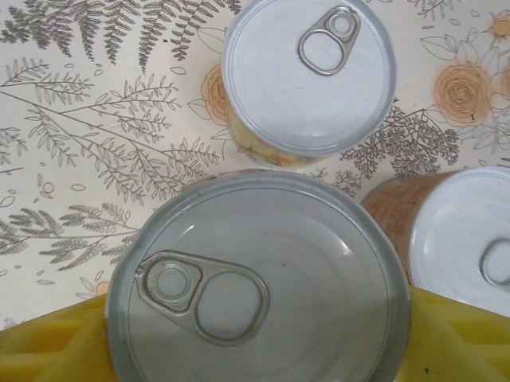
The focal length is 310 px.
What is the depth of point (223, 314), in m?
0.07
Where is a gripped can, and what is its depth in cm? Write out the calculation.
Position in the image: (260, 286)
Edges: (113, 276), (403, 276)
Span in the image = 403 − 113 = 290 px
Real span ≈ 7.1 cm
Depth = focal length × real span ÷ span in the image = 310 × 7.1 ÷ 290 = 7.6 cm
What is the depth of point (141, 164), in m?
0.18
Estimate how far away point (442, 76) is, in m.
0.20
